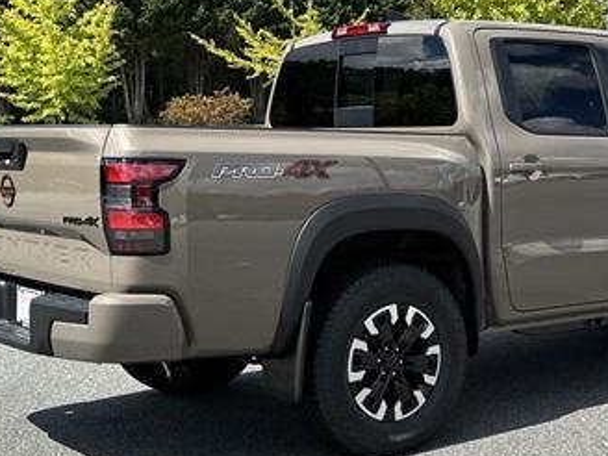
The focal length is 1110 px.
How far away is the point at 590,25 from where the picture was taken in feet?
105

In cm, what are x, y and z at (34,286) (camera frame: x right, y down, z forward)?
(-113, 25, 475)

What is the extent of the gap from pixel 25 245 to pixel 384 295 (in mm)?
1512

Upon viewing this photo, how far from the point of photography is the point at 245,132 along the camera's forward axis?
4.31 meters

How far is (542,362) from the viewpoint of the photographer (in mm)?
6591

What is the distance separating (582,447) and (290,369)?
1.38 m

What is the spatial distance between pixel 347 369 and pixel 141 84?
157 feet

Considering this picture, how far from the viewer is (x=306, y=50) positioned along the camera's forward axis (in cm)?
606

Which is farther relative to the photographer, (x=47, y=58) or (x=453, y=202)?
(x=47, y=58)

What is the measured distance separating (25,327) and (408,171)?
1.71 metres

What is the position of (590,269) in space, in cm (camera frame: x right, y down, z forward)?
(140, 20, 533)

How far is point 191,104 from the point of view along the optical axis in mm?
39890

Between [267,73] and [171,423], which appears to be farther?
[267,73]

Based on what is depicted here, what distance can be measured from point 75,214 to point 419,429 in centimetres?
172

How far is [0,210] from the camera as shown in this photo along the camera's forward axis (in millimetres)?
4870

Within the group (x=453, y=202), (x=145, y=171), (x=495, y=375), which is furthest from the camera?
(x=495, y=375)

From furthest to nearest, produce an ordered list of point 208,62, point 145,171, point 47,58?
point 208,62
point 47,58
point 145,171

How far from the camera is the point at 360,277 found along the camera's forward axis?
4667 millimetres

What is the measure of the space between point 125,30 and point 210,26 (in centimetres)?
356

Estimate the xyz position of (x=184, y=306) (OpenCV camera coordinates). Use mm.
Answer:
(-447, 297, 4200)

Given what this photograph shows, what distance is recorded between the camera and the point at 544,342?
7.23m

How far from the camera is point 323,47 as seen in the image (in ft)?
19.4

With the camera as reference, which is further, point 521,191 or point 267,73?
point 267,73
